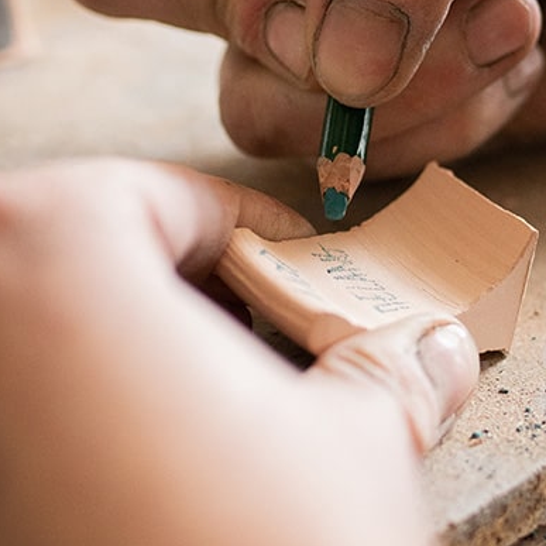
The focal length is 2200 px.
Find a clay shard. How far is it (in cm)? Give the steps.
Location: (392, 268)
Edges: (229, 285), (534, 251)
Size in the image = √((534 - 229)² + (285 - 251)²) = 307 px
True size ≈ 4.8 cm
Distance = focal length × true size / size in the image = 2200 × 4.8 / 307 = 34.4 cm
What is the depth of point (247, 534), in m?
0.27
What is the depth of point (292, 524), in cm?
27.4
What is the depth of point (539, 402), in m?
0.34
